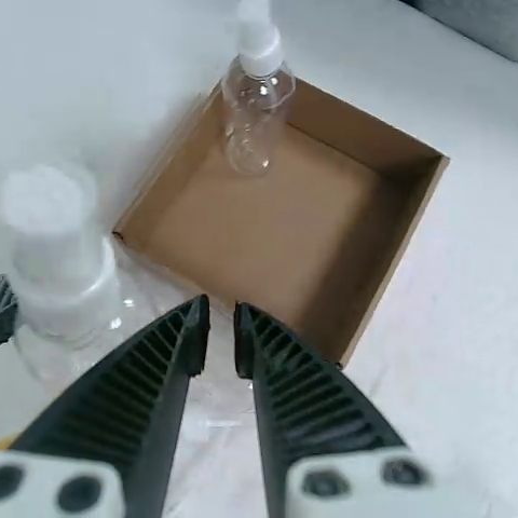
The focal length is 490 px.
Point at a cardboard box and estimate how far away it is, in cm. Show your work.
Position in the image: (303, 242)
Edge pixels: (225, 305), (335, 98)
Apparent size = sqrt((335 - 225)^2 + (305 - 98)^2) = 234 px
Actual size ≈ 16.1 cm
Distance = focal length * actual size / apparent size = 490 * 16.1 / 234 = 33.7 cm
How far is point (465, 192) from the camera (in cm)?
38.7
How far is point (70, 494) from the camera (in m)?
0.072
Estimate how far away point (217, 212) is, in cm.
36.9
